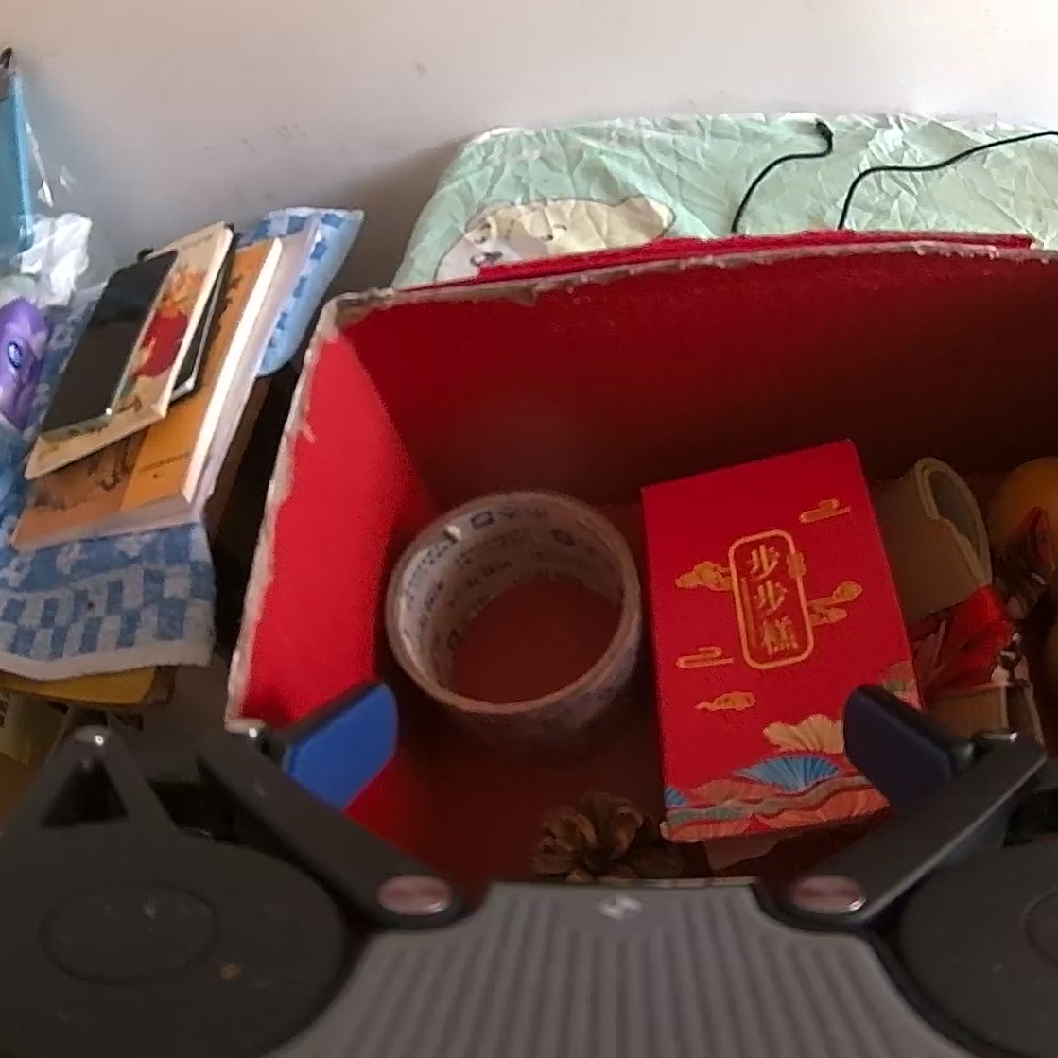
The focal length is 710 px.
<question>Moving the center of a region of interest from the brown gourd over to the phone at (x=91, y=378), is the horizontal move to the left or right?</question>
<answer>left</answer>
<question>Scanning the photo from top to bottom, which of the tape roll or the phone would you reach last?</question>
<answer>the tape roll</answer>
<question>Which way, left or right in the camera's view, would the phone move if kicked on the side turned away from the brown gourd?</question>
<answer>right</answer>
<question>Flicking between left and right images of a stereo camera here, which would appear to jump more: the brown gourd or the phone?</question>
<answer>the brown gourd</answer>
<question>After a quarter turn clockwise of the image, which of the tape roll or the phone lies closer to the left edge?</question>
<answer>the tape roll</answer>
